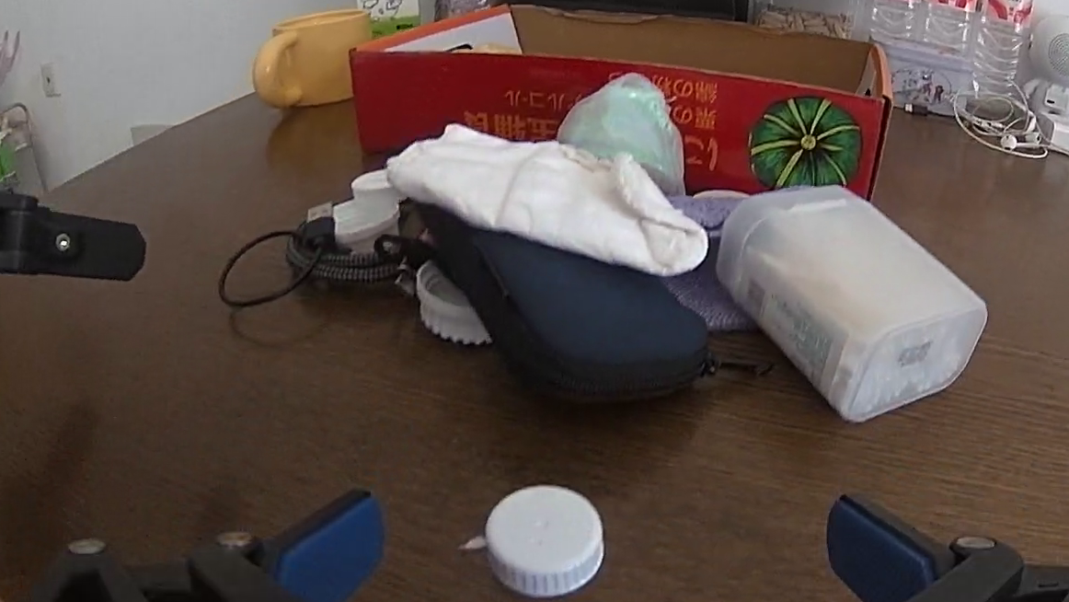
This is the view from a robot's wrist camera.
[request] Compute the depth of the small white speaker in camera coordinates. Answer in a sentence.
[reply] That's 55.1 cm.
[request] From where this photo was taken, how far away is the white bottle cap @ (547, 542)? Tell me briefly.
[reply] Somewhere near 16.2 cm.
[request] Looking at this photo, what's the depth of the white cloth @ (552, 193)? Tell me briefly.
[reply] 22.9 cm.
[request] Please check if the white bottle cap @ (547, 542)'s width goes beyond 1 cm. Yes or no?
[reply] Yes
[request] How far does the white cloth @ (552, 193) sit from the small white speaker @ (1063, 48)? Tell me briefly.
[reply] Around 64.1 cm.
